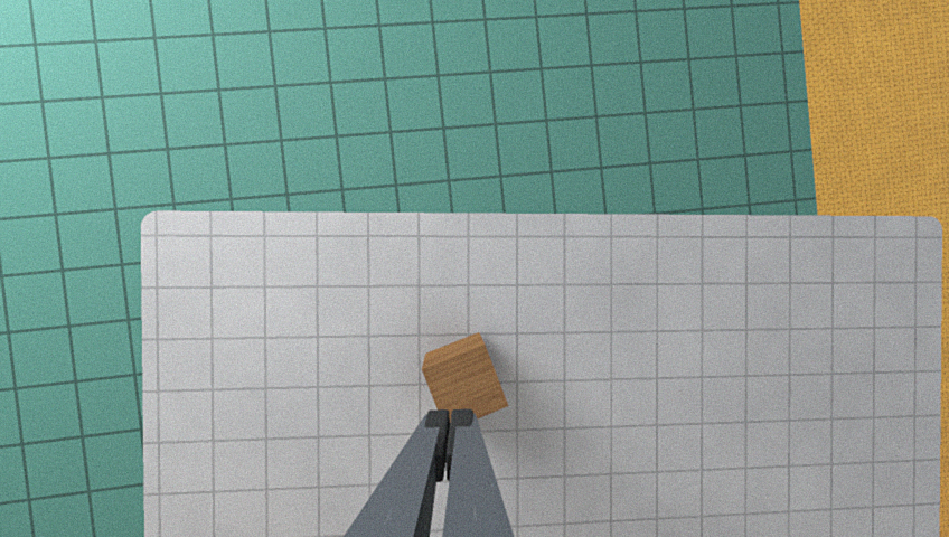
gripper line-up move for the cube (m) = right by 0.004; up by 0.004
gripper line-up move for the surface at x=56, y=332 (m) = left by 0.205; up by 0.021
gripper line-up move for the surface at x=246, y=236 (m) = left by 0.111; up by 0.070
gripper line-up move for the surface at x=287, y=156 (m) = left by 0.091; up by 0.113
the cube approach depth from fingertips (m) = 0.034
